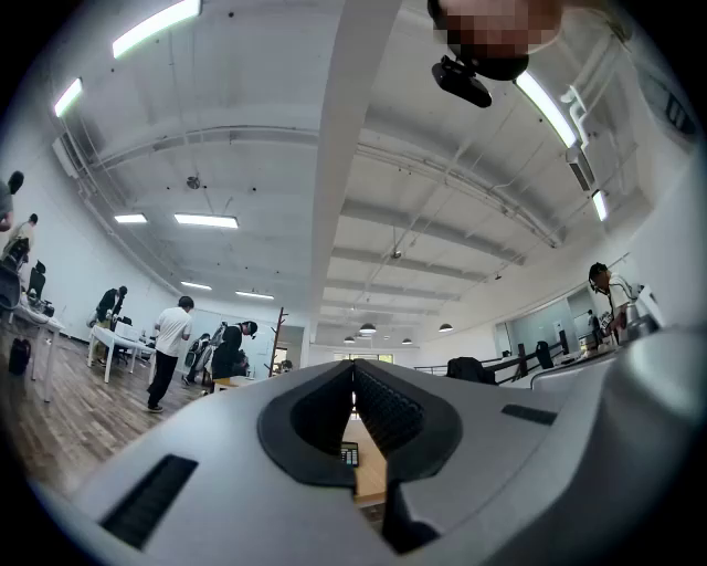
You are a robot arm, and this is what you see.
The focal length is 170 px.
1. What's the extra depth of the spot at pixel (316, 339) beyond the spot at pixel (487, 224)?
3.58 meters.
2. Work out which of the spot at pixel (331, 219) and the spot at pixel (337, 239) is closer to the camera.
The spot at pixel (331, 219).
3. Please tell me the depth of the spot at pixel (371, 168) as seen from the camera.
2.27 meters.
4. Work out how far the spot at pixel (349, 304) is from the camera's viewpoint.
6.74 meters.
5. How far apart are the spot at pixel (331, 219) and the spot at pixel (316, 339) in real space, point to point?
6.30 meters.
